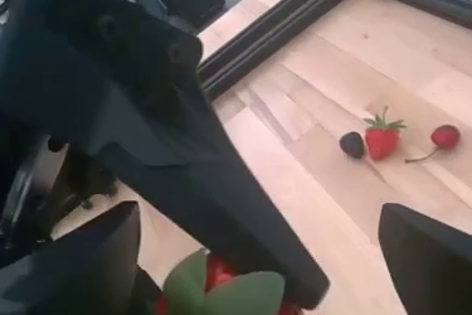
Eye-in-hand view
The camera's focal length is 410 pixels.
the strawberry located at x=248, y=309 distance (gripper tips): 3.8 centimeters
